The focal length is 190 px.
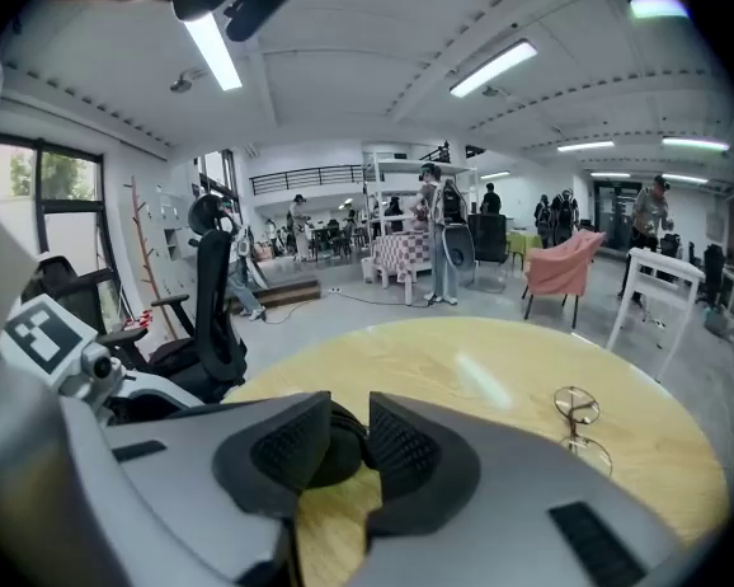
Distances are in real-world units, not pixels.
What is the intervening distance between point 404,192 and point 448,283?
66.17 inches

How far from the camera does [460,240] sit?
180.0 centimetres

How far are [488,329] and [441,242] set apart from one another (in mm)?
1794

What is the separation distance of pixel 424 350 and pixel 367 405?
11.6cm

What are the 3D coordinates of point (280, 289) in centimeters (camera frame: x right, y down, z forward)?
(-133.5, -7.4, 277.8)

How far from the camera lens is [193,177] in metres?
2.688

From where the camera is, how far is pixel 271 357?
1549 mm

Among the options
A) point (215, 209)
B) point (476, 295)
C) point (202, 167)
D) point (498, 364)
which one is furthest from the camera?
point (202, 167)

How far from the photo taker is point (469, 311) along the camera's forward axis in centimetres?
190.6

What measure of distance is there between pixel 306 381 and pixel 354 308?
6.888 feet

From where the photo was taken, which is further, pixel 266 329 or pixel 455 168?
pixel 455 168

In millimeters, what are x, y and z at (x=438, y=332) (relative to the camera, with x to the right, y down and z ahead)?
(115, 61, 295)

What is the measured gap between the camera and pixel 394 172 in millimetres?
2970

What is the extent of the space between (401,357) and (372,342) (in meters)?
0.056

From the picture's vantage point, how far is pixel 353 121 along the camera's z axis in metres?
2.612

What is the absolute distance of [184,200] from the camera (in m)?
2.067

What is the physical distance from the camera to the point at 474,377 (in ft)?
0.652

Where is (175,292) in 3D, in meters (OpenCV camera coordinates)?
(-2.399, -0.025, 1.776)

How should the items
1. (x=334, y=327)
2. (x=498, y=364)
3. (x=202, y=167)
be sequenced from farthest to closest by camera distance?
(x=202, y=167)
(x=334, y=327)
(x=498, y=364)

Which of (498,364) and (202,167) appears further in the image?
(202,167)

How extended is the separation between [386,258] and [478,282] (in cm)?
148.8

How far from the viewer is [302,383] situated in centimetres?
22.0

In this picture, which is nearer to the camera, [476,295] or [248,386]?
[248,386]
